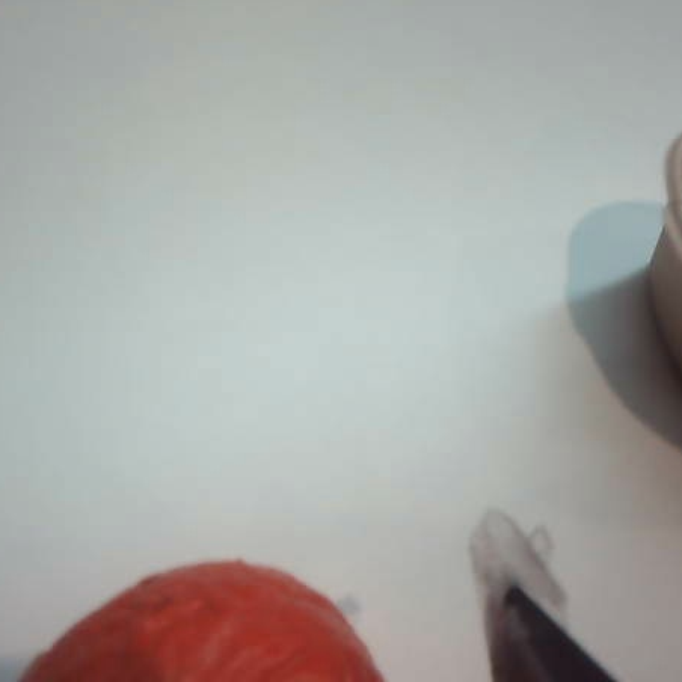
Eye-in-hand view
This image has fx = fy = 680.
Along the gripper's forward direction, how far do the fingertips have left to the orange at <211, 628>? It's 7 millimetres.
